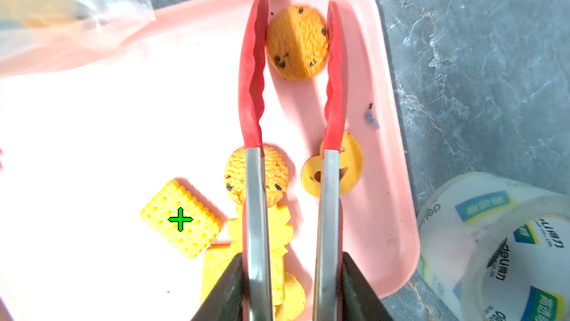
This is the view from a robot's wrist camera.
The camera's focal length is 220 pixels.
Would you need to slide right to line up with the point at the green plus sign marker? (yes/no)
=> no
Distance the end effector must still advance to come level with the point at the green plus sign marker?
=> approximately 4.6 cm
